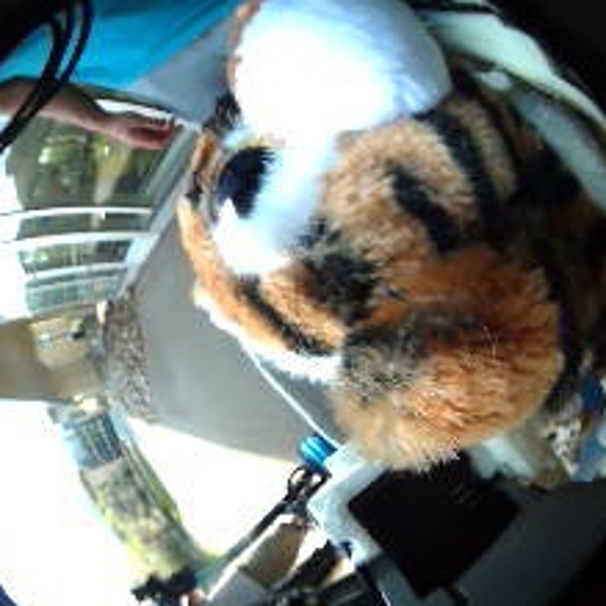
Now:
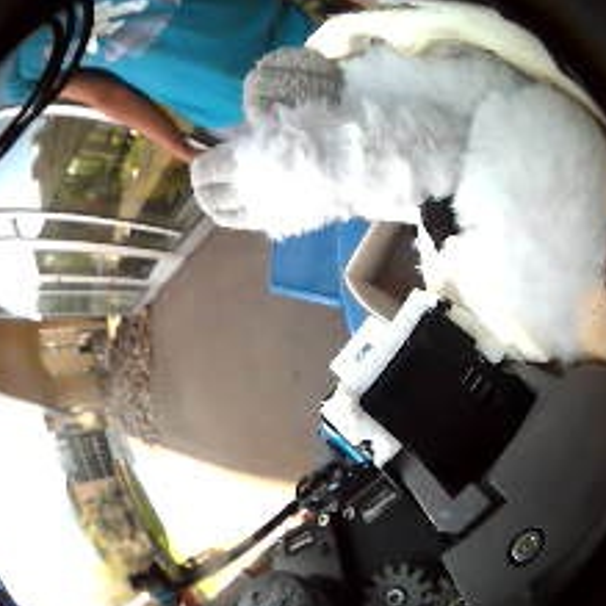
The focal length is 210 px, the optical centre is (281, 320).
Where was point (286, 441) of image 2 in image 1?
[279, 421]
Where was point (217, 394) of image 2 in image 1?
[207, 375]
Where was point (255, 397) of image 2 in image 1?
[245, 378]
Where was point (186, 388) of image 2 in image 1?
[178, 369]
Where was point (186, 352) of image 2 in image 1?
[173, 333]
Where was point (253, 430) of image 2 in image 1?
[246, 410]
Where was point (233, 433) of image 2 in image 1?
[228, 412]
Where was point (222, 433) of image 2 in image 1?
[217, 412]
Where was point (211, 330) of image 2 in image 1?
[195, 310]
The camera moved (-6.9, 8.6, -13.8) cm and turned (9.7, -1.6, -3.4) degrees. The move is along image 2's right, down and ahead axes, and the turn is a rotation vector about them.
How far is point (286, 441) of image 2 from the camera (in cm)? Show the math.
Match in image 1: (279, 421)
Lens distortion: too large to triangulate
Estimated depth ≈ 157.7 cm
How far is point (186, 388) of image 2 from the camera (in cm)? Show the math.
Match in image 1: (178, 369)
Lens distortion: too large to triangulate
Estimated depth ≈ 271.2 cm
